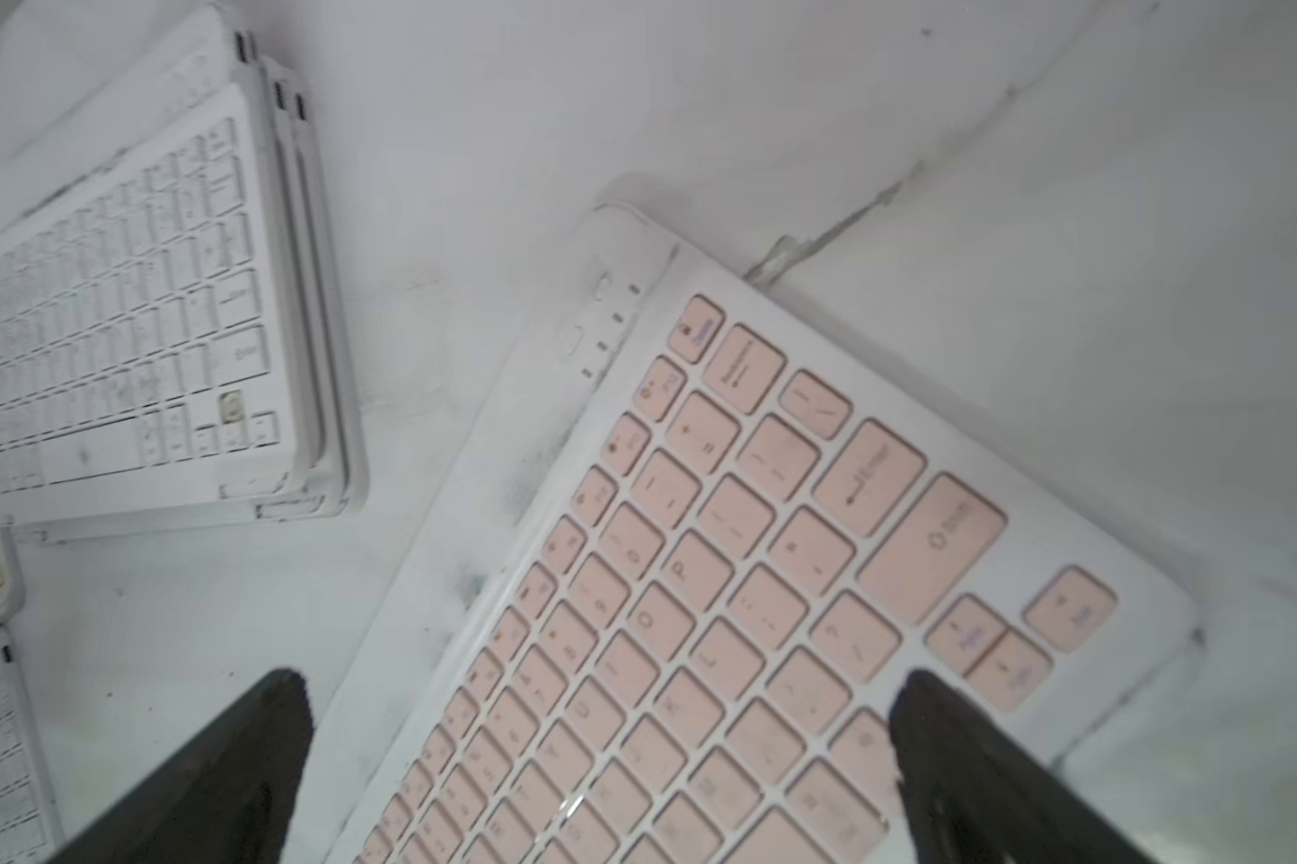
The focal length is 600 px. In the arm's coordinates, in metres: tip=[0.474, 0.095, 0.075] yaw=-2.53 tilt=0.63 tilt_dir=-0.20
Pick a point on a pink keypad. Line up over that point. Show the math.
Pink keypad: pixel (687, 599)
Where the gripper would land: (714, 581)
Offset right in the image ~ -0.006 m
Offset up in the image ~ -0.005 m
Image right, in the arm's axes = (cos(yaw), sin(yaw)) = (cos(-2.53), sin(-2.53)) = (-0.819, -0.574)
Image up, in the arm's axes = (-sin(yaw), cos(yaw)) = (0.574, -0.819)
Move = offset right * image right + offset up * image up = -0.006 * (-0.819, -0.574) + (-0.005) * (0.574, -0.819) = (0.002, 0.008) m
New position = tip + move = (0.474, 0.095) + (0.002, 0.008) = (0.476, 0.103) m
Distance to move = sqrt(0.002**2 + 0.008**2) = 0.008 m
Lined up to begin with (within 0.02 m)? 0.008 < 0.02, so yes
